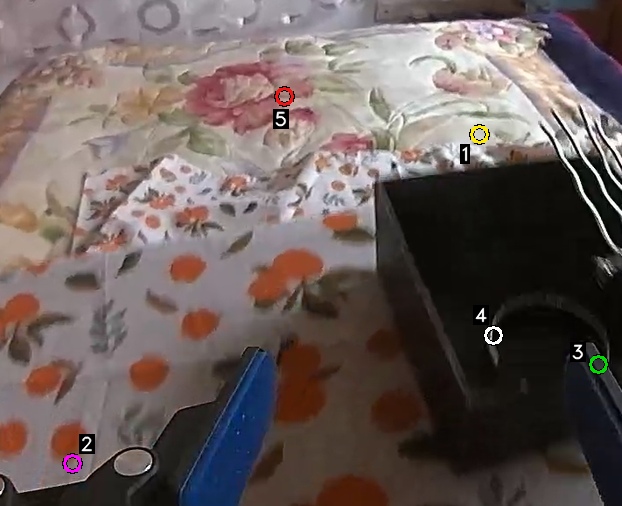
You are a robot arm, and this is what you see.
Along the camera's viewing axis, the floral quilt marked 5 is 1044 mm out.
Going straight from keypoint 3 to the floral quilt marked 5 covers 1010 mm.
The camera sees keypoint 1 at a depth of 887 mm.
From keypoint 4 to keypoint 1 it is 727 mm.
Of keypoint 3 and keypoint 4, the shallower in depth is keypoint 3.
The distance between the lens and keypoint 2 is 214 mm.
